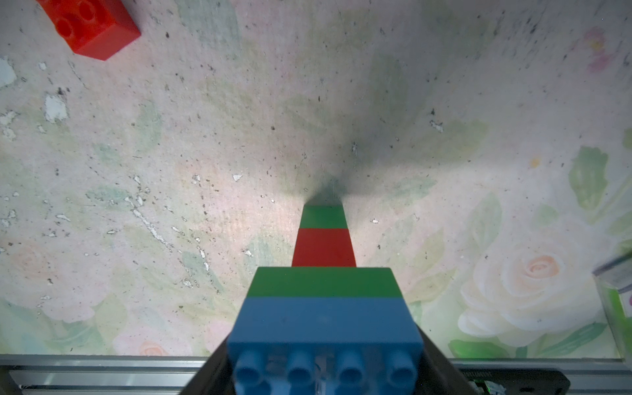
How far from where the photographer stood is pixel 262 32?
0.462 ft

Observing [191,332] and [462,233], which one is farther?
[191,332]

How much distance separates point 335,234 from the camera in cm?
13.7

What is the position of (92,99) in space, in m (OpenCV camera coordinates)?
(-0.157, -0.068, 0.155)

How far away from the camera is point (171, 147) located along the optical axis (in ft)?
0.539

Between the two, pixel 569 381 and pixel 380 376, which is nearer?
pixel 380 376

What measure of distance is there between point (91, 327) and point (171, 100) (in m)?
0.232

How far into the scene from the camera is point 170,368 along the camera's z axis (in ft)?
0.790

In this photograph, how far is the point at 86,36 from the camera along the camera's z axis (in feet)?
0.406

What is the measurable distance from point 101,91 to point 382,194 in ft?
0.692

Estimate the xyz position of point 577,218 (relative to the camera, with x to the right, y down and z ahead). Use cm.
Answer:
(20.9, 1.1, 17.9)

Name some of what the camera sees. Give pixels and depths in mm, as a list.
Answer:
- red brick (324, 247): 123 mm
- table (171, 153): 166 mm
- top blue brick (324, 321): 70 mm
- small green brick (323, 217): 158 mm
- wide green brick (324, 282): 85 mm

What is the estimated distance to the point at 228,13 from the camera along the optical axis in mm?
138

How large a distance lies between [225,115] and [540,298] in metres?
0.309

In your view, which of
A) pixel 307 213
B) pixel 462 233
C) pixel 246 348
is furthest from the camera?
pixel 462 233

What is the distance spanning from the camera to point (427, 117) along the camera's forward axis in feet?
0.511

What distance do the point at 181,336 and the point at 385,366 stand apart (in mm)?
238

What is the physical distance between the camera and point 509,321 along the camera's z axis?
21.4cm
